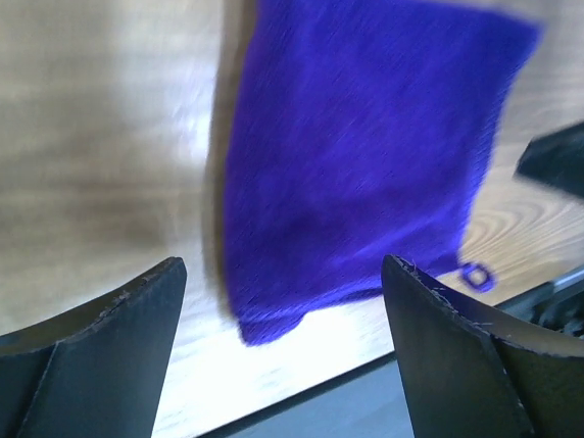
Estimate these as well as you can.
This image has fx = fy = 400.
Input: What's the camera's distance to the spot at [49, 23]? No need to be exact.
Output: That's 12 centimeters.
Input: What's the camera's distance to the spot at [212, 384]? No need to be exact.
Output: That's 19 centimeters.
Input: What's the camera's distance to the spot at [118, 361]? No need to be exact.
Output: That's 9 centimeters.
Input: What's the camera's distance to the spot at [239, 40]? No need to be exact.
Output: That's 15 centimeters.
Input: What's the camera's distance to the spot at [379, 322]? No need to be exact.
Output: That's 25 centimeters.
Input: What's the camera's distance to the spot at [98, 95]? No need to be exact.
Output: That's 13 centimeters.
